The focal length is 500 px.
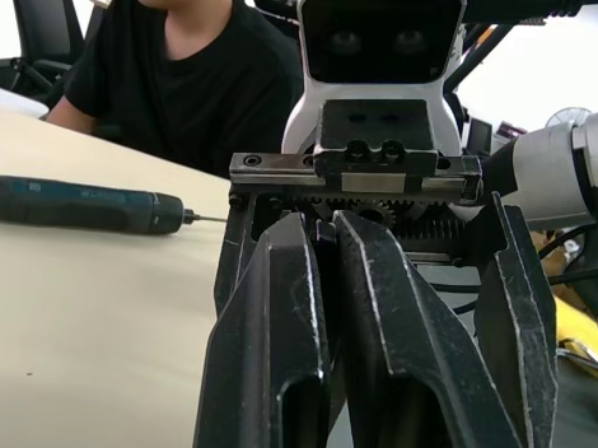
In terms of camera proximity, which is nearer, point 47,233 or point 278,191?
point 278,191

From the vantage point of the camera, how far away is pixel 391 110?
0.15m

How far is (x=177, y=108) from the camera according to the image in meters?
0.86

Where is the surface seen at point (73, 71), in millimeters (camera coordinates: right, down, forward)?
(-428, -288, 921)

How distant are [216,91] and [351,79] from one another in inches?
28.88

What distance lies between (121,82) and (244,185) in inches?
32.23

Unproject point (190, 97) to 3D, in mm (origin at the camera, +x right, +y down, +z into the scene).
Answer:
(-188, -219, 853)

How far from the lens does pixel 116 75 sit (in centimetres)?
87.1

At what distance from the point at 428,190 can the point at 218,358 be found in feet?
0.30

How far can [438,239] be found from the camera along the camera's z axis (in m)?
0.16

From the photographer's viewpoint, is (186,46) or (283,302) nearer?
(283,302)

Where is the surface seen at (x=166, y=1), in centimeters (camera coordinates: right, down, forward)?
(-21.7, -36.3, 79.4)

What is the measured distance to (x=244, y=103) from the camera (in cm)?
84.8

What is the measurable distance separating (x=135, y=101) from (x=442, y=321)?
893 mm

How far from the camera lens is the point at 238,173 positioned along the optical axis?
147 mm

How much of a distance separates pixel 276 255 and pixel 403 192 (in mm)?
76

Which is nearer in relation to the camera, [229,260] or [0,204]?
[229,260]

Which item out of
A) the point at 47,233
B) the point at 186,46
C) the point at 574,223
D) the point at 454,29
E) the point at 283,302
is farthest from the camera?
the point at 186,46

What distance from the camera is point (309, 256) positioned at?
7.2 cm

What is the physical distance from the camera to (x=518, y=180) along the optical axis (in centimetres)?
31.2

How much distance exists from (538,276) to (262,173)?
7.7 centimetres

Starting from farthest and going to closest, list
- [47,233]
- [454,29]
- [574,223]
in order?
[47,233] > [574,223] > [454,29]

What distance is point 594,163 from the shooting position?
0.27 m
